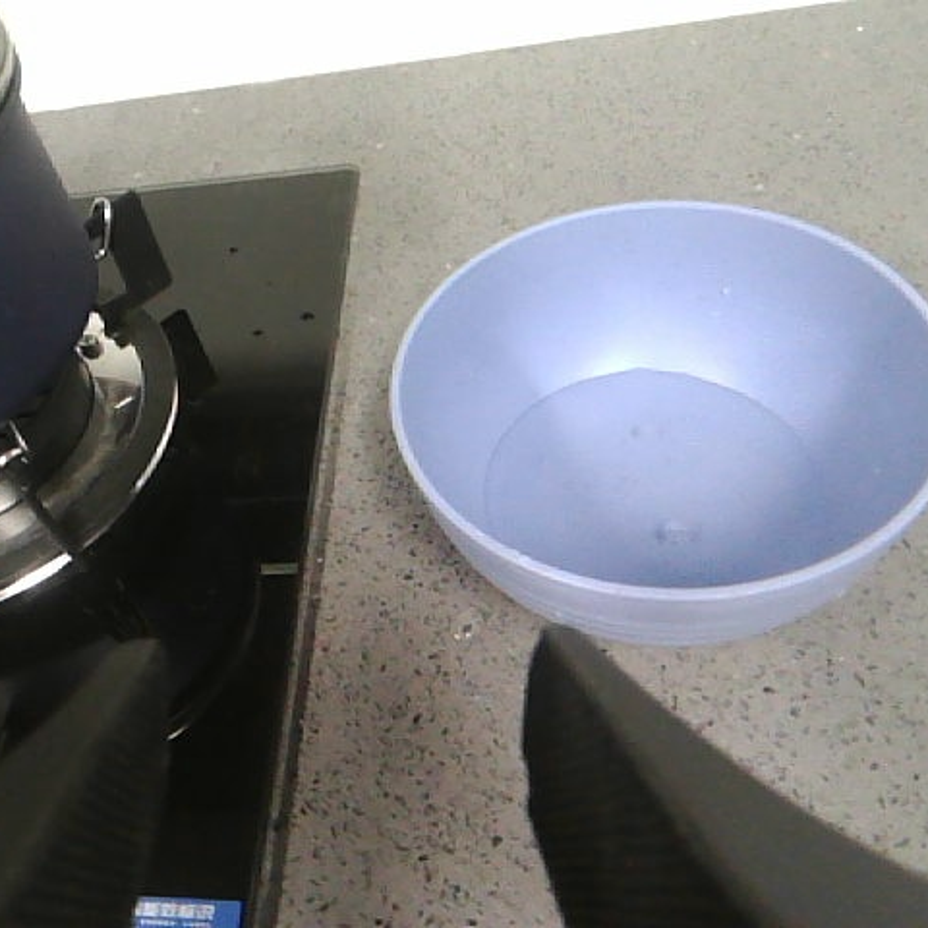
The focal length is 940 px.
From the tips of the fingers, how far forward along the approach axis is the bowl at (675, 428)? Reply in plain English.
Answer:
The along-axis distance from the fingertips to the bowl at (675, 428) works out to 21 cm.
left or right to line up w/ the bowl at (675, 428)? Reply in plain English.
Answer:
Relative to my fingers, the bowl at (675, 428) is on my right.
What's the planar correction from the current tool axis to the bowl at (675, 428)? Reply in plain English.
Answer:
The in-plane displacement from the gripper axis to the bowl at (675, 428) amounts to 11 cm to the right and 4 cm down.
